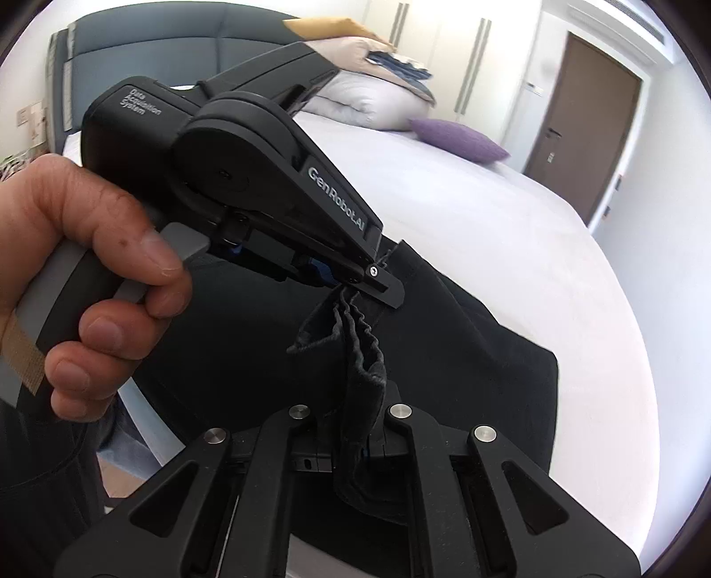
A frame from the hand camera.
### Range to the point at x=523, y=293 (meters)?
The point at x=523, y=293 lies at roughly 0.314 meters from the camera.

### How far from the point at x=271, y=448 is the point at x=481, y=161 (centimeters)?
Taking depth into account, the point at x=481, y=161 and the point at x=271, y=448 are 115.6 centimeters apart.

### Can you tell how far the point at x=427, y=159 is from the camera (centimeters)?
In this image, the depth of the point at x=427, y=159 is roughly 73.0 centimeters.

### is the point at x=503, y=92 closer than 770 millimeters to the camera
No.

